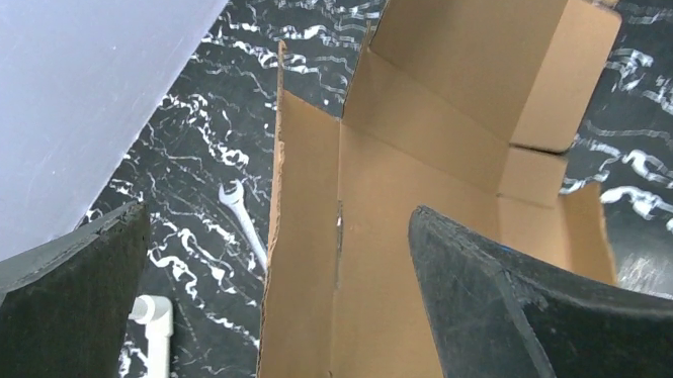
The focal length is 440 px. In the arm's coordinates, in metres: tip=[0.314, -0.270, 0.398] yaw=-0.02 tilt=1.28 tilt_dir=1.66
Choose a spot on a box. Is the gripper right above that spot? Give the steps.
Box: pixel (484, 53)
Where the gripper would land: (366, 274)
Gap right in the image ≈ 0.113 m
Gap up in the image ≈ 0.206 m
Image right, in the arm's axes = (cos(yaw), sin(yaw)) = (cos(-0.02), sin(-0.02)) = (1.000, -0.020)
Image up, in the arm's axes = (-sin(yaw), cos(yaw)) = (0.020, 1.000)
Move = gap right * image right + gap up * image up = 0.113 * (1.000, -0.020) + 0.206 * (0.020, 1.000) = (0.117, 0.204) m
Goal = tip + move = (0.314, -0.270) + (0.117, 0.204) = (0.431, -0.066) m
Length of the move = sqrt(0.117^2 + 0.204^2) = 0.235 m
Lined up (within 0.02 m)? 0.235 >= 0.02, so no
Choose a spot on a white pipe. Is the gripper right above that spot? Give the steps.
White pipe: pixel (151, 315)
Where the gripper would land: (366, 274)
Gap right in the image ≈ -0.291 m
Gap up in the image ≈ -0.016 m
Image right, in the arm's axes = (cos(yaw), sin(yaw)) = (cos(-0.02), sin(-0.02)) = (1.000, -0.020)
Image up, in the arm's axes = (-sin(yaw), cos(yaw)) = (0.020, 1.000)
Move = gap right * image right + gap up * image up = -0.291 * (1.000, -0.020) + (-0.016) * (0.020, 1.000) = (-0.291, -0.010) m
Goal = tip + move = (0.314, -0.270) + (-0.291, -0.010) = (0.023, -0.280) m
Length of the move = sqrt((-0.291)^2 + (-0.010)^2) = 0.291 m
Lined up (within 0.02 m)? 0.291 >= 0.02, so no
